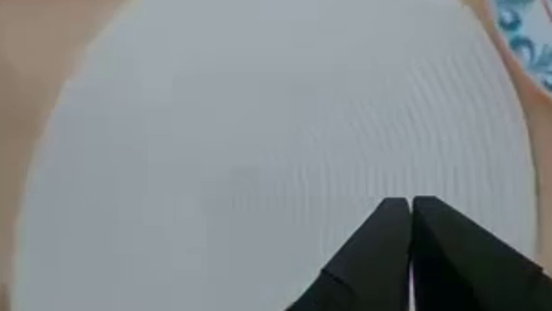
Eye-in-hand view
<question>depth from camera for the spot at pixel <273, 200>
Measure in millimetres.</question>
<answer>roughly 340 millimetres</answer>
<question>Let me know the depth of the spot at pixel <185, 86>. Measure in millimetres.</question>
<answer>roughly 397 millimetres</answer>
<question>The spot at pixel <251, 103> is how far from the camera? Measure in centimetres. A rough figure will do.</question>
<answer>roughly 36 centimetres</answer>
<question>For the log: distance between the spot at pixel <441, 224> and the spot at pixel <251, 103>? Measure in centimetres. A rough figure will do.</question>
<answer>roughly 28 centimetres</answer>
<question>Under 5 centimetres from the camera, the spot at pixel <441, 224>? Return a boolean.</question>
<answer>false</answer>
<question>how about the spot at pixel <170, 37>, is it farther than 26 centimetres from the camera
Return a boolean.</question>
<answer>true</answer>
